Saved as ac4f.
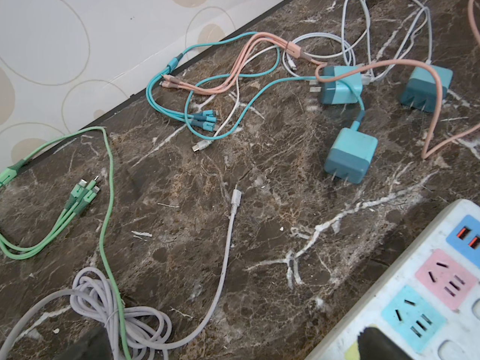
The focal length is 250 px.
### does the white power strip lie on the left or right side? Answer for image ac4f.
right

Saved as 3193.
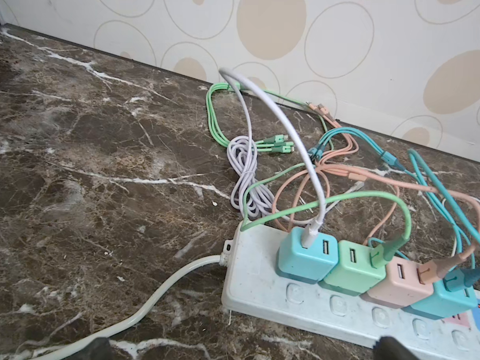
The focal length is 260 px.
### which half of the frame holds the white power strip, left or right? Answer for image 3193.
right

